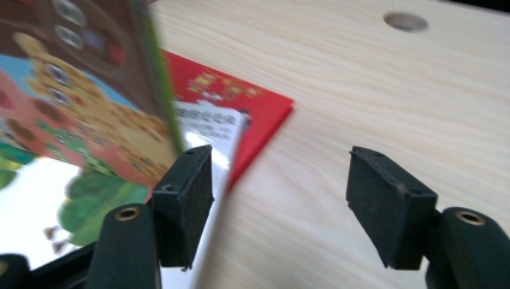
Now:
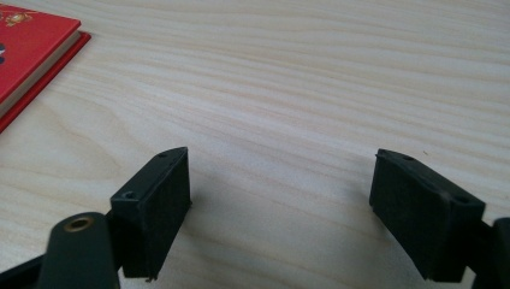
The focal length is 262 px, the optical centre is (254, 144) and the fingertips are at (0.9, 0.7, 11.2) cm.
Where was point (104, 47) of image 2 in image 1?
[303, 120]
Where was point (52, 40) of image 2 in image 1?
[278, 111]
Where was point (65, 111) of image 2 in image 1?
[286, 165]
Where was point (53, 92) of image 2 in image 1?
[275, 149]
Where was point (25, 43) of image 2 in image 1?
[263, 111]
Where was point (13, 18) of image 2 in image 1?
[250, 91]
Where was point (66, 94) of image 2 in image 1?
[285, 152]
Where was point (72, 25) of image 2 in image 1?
[288, 102]
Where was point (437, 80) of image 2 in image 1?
out of view
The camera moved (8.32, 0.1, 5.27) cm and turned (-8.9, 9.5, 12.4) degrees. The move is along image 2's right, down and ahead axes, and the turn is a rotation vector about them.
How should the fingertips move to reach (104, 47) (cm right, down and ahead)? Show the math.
Match in image 1: (303, 120)
Lens distortion: small
Without the rotation = (303, 120) rotated by (8.9, -9.5, -12.4) degrees = (249, 73)
Parallax in x = 249 - 104 = 145 px
Pixels from centre = 249 - 254 = -5 px
Depth = (focal length * move right - pixels from centre * move ahead) / parallax = (262 * 8.32 - (-5) * 5.27) / 145 = (2179.84 - (-26.35)) / 145 = 2206.19 / 145 = 15.2 cm
Right of the camera = (x - centre x) * depth / focal length = (104 - 254) * 15.2 / 262 = -8.7 cm
Down from the camera = (y - centre y) * depth / focal length = (47 - 144) * 15.2 / 262 = -5.6 cm
Offset = (right, down, depth) - fingertips = (-8.7, -5.6, 15.2) - (0.9, 0.7, 11.2) = (-9.6, -6.3, 4.0) cm
Between the fingers? no
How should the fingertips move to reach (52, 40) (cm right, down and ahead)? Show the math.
Match in image 1: (278, 111)
Lens distortion: small
Without the rotation = (278, 111) rotated by (8.9, -9.5, -12.4) degrees = (222, 69)
Parallax in x = 222 - 52 = 170 px
Pixels from centre = 222 - 254 = -32 px
Depth = (focal length * move right - pixels from centre * move ahead) / parallax = (262 * 8.32 - (-32) * 5.27) / 170 = (2179.84 - (-168.64)) / 170 = 2348.48 / 170 = 13.8 cm
Right of the camera ≈ -10.8 cm
Down from the camera ≈ -5.5 cm
Offset = (right, down, depth) - fingertips = (-10.8, -5.5, 13.8) - (0.9, 0.7, 11.2) = (-11.7, -6.2, 2.6) cm
Between the fingers? no
